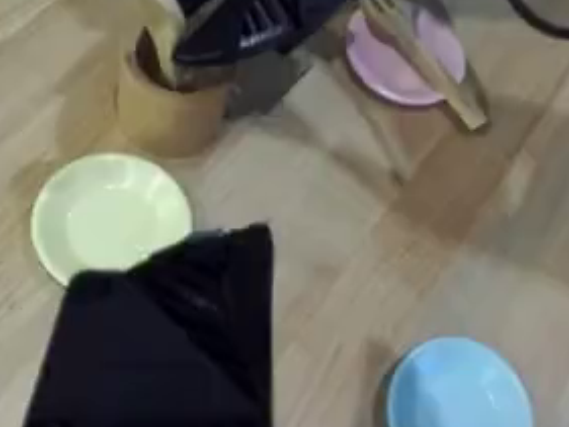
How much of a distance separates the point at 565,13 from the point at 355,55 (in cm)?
17.8

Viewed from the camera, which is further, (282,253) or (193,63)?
(282,253)

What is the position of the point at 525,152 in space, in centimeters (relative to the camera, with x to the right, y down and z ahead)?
(15.2, -3.9, 46.8)

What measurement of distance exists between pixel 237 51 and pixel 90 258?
0.13 m

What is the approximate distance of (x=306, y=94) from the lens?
44.6cm

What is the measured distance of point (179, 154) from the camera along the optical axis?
40.6 cm

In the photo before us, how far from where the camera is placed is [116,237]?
0.38 m

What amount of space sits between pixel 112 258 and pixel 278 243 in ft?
0.29

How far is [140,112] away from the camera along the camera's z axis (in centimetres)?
37.5

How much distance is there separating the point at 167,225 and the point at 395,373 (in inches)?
5.51

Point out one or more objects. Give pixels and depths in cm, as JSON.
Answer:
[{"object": "pink plate", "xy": [391, 59], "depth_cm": 46.5}, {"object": "brown container", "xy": [167, 106], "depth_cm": 36.1}]

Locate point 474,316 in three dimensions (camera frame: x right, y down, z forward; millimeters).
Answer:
(106, 57, 414)

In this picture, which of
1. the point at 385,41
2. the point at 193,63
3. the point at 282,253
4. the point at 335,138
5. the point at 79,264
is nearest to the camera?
the point at 193,63

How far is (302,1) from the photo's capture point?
13.10 inches

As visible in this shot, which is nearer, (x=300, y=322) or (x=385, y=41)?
(x=300, y=322)

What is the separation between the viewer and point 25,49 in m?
0.41

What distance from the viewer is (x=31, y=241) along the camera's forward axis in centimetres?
37.2

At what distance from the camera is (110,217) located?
1.255 feet
